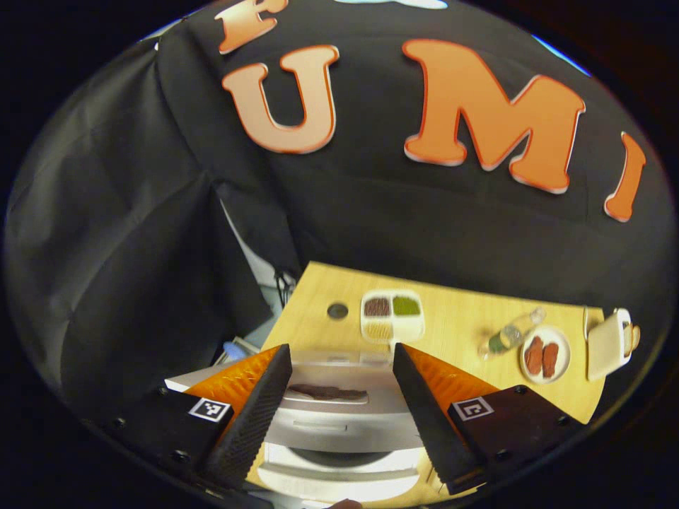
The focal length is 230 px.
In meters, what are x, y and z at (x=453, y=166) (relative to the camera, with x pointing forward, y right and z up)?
(0.365, 0.220, 0.192)

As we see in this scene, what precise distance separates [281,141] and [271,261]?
0.68 meters

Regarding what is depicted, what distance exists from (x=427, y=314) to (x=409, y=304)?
0.187 ft

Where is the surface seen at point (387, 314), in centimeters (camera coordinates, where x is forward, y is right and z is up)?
(53.0, 12.0, -16.9)

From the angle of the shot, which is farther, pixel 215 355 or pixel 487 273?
pixel 215 355

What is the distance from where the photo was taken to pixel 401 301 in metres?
0.56

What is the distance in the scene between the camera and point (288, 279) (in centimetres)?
115.8

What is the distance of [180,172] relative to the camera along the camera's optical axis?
54.5cm

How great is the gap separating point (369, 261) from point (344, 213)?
0.21 metres

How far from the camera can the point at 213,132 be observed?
0.54 meters

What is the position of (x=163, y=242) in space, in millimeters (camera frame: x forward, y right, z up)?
(535, -533, 41)

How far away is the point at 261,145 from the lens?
1.759 ft

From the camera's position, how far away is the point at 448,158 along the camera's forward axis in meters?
0.35

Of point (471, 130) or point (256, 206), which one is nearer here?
point (471, 130)

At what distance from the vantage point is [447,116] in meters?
0.29

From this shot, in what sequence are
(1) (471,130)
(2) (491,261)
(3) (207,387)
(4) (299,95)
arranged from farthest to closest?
(2) (491,261), (4) (299,95), (1) (471,130), (3) (207,387)

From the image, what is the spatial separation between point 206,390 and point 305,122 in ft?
1.77

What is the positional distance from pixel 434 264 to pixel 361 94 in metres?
0.52

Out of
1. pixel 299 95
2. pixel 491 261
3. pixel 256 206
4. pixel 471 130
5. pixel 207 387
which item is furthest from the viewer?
pixel 256 206

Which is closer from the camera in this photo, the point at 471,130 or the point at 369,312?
the point at 471,130

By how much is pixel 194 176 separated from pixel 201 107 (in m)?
0.27

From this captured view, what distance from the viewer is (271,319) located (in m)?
1.33

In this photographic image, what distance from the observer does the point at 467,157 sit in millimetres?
334
